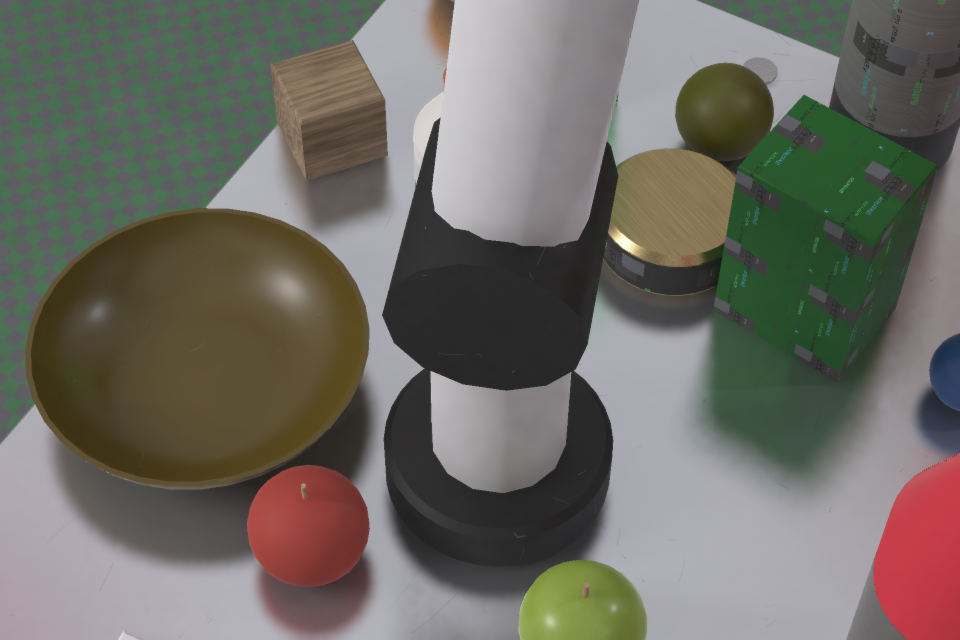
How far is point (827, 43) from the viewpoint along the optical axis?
2.458 meters

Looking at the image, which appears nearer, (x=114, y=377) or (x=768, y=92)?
(x=114, y=377)

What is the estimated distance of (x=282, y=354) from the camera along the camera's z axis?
104.8 centimetres

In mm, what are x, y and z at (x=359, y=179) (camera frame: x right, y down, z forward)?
(-70, -82, 1127)

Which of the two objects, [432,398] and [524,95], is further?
[432,398]

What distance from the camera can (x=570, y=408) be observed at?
3.252 feet

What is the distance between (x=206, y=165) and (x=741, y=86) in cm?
132.5

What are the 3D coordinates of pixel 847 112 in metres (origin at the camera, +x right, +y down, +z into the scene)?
(0.210, -0.119, 1.108)

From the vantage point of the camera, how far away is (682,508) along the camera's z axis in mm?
997

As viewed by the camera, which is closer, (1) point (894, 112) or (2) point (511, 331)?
(2) point (511, 331)

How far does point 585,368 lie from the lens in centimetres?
104.9

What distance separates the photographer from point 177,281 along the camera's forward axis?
106.7cm

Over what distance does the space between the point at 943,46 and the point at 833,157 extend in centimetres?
11.3

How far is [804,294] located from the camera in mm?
1010

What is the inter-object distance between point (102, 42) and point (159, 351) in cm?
148.2

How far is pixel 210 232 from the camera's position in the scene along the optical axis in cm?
106.5

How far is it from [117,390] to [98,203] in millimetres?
1300

